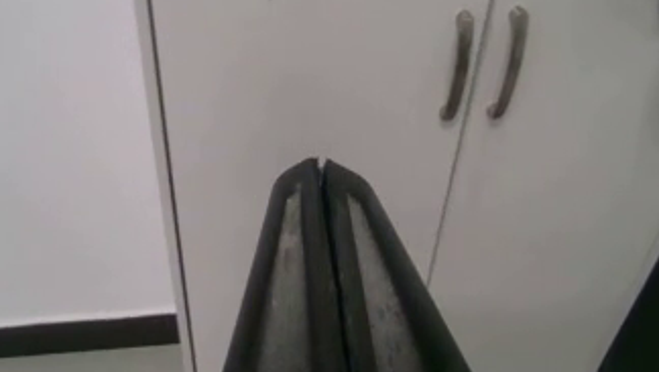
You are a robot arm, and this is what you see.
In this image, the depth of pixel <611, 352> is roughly 1.04 meters.
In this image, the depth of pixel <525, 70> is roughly 0.54 meters.
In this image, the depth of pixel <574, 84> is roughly 0.56 meters.
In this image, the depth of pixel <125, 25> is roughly 0.73 meters.
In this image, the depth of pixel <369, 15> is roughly 0.48 meters.
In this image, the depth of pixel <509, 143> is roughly 0.58 meters.
